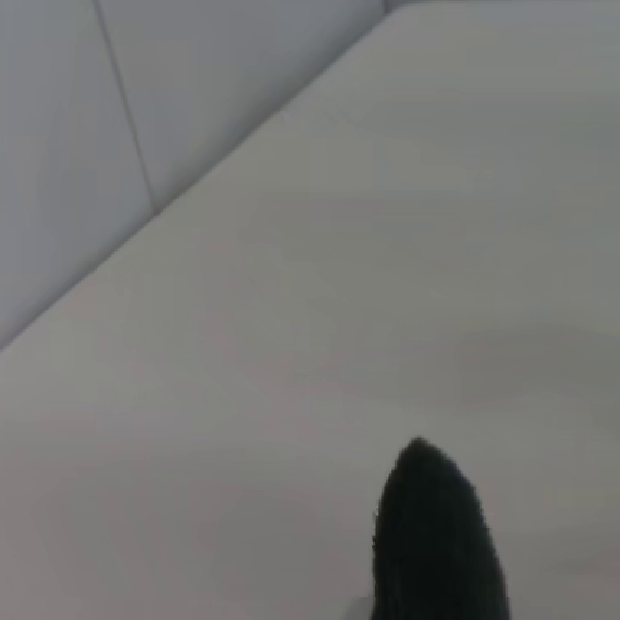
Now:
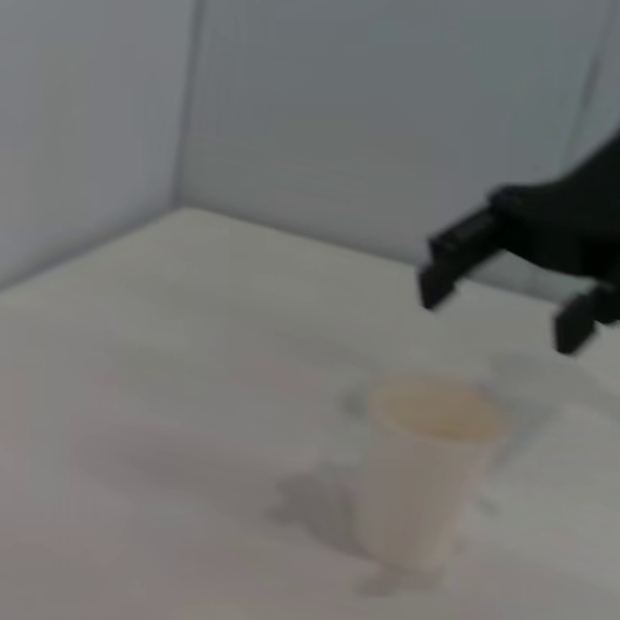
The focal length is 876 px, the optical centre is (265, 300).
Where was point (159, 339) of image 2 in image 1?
[416, 186]
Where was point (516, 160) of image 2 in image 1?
out of view
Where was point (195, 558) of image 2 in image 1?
[566, 517]
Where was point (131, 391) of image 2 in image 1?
[399, 267]
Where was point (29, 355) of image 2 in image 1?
[258, 247]
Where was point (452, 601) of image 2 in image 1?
out of view
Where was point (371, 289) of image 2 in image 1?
out of view
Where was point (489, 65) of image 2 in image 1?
out of view
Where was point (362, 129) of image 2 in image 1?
out of view
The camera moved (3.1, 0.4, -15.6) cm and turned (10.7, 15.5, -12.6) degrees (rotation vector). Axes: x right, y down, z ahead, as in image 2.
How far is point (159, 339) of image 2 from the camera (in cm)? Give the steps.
Same point in image 1: (416, 186)
Lens distortion: small
Without the rotation = (416, 186) rotated by (-10.7, -15.5, 12.6) degrees = (181, 359)
Shift in x = 181 − 159 = 22 px
Pixels from centre = 181 − 265 = -84 px
Depth = (focal length × move right − pixels from centre × move ahead) / shift = (876 × 3.1 − (-84) × (-15.6)) / 22 = (2715.6 − 1310.4) / 22 = 1405.2 / 22 = 63.9 cm
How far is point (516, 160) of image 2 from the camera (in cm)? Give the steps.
Same point in image 1: out of view, so can't triangulate
Depth ≈ 84.1 cm
